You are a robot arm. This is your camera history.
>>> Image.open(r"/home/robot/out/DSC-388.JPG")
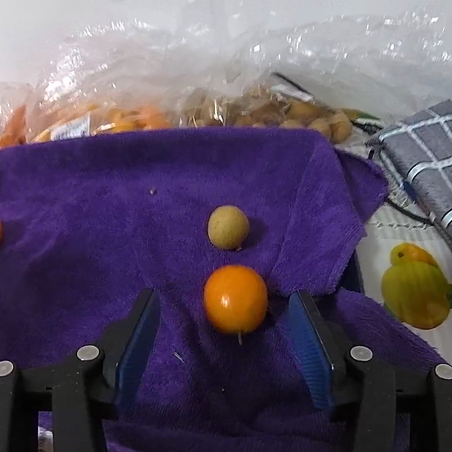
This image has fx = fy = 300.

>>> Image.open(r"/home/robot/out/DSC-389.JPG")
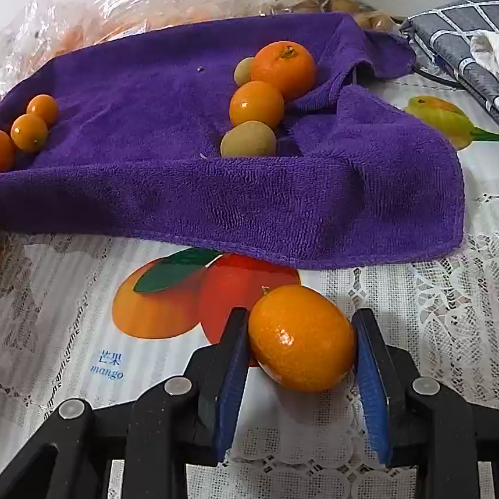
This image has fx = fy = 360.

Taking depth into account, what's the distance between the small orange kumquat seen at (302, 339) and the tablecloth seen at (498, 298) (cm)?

8.5

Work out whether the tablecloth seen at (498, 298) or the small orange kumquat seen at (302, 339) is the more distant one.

tablecloth

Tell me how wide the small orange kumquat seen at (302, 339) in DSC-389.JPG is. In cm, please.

3.5

